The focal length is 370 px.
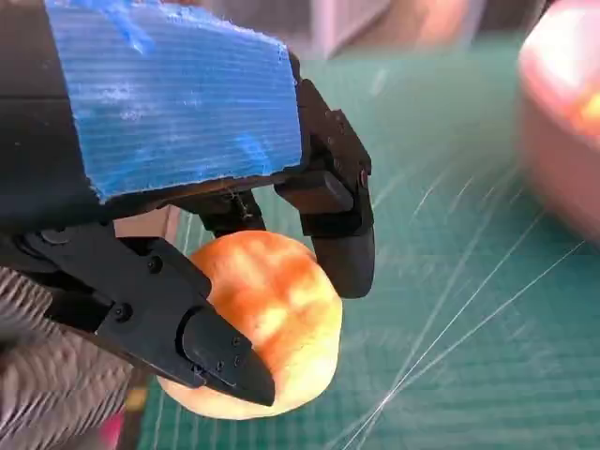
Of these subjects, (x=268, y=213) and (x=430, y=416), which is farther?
(x=268, y=213)

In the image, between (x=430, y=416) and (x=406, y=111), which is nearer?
(x=430, y=416)

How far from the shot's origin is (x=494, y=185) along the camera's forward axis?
0.27 meters

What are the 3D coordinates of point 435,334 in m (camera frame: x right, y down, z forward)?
(0.076, 0.059, 0.203)

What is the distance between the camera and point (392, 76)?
368 millimetres

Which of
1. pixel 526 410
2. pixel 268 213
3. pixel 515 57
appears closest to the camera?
pixel 526 410

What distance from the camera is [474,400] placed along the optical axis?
181 millimetres

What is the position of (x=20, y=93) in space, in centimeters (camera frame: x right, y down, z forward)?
(-3.7, -1.8, 4.8)

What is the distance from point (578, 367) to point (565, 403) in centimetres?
2.2

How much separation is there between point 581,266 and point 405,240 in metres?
0.11

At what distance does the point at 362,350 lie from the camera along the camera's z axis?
200 mm

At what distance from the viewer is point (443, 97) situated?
1.115ft

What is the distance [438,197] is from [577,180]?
91 millimetres

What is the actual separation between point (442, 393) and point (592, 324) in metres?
0.10

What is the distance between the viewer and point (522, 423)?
0.17 m

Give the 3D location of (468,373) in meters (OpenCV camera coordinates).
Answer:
(0.088, 0.076, 0.189)

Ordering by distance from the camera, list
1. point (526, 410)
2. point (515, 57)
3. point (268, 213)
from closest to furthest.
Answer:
1. point (526, 410)
2. point (268, 213)
3. point (515, 57)

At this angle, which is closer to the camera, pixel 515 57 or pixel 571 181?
pixel 571 181

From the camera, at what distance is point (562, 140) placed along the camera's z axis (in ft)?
0.58

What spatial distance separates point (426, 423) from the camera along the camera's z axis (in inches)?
6.92

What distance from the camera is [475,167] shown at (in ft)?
0.92

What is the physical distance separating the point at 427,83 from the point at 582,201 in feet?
0.69

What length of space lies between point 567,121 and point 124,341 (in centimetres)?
20.1
